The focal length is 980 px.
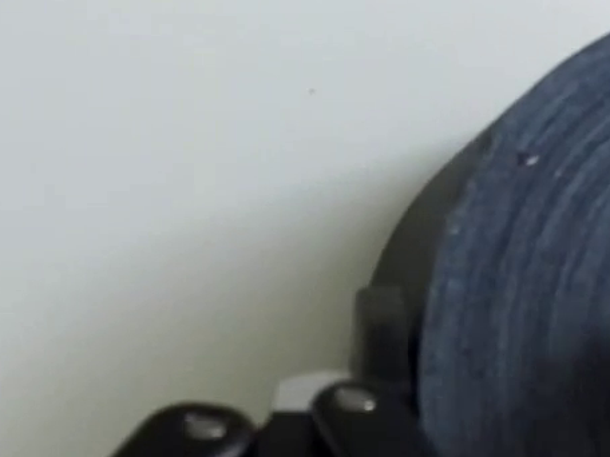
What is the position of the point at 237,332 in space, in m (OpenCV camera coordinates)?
(-0.014, 0.022, 0.209)

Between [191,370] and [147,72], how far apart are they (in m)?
0.067

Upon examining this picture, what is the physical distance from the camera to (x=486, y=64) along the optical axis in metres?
0.235

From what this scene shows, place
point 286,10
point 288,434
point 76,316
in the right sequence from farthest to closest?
point 286,10 → point 76,316 → point 288,434

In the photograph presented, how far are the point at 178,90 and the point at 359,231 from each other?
51 millimetres

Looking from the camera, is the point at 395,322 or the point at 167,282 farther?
the point at 167,282

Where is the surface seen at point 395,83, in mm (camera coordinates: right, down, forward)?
(21, -34, 230)

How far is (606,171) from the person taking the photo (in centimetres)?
18.2

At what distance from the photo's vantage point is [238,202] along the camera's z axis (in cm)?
21.6

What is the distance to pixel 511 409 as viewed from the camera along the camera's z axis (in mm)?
167

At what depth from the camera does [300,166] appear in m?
0.220

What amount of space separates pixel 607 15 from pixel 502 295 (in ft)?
0.353

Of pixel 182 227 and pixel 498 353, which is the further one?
pixel 182 227

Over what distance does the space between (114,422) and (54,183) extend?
0.052m

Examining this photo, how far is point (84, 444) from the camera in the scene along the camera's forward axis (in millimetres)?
198

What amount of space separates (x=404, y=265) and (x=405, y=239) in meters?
0.011

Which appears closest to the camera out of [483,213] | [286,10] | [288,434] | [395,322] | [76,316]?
[288,434]

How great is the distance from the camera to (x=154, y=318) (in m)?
0.206

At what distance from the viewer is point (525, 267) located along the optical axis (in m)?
0.174

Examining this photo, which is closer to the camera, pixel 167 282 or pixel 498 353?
pixel 498 353

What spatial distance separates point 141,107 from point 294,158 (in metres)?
0.035

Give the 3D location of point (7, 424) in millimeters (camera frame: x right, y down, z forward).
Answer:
(-59, 39, 196)

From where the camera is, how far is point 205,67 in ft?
0.728
